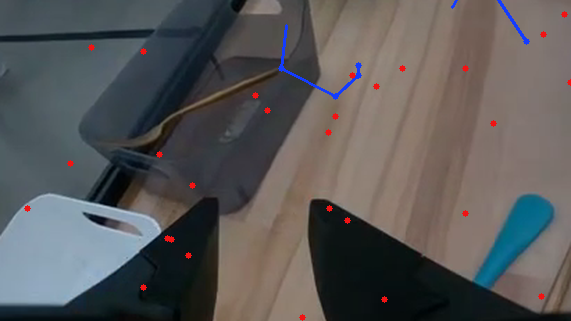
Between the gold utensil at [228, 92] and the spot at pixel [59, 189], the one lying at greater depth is the spot at pixel [59, 189].
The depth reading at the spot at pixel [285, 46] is 0.43 m.
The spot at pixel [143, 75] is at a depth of 0.41 m.
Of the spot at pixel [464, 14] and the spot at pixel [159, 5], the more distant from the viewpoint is the spot at pixel [159, 5].
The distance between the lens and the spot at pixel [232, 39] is 0.47 m.
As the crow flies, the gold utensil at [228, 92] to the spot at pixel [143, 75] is 0.09 m.
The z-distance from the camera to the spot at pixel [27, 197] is 1.75 m.
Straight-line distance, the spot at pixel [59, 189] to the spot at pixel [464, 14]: 1.71 m.
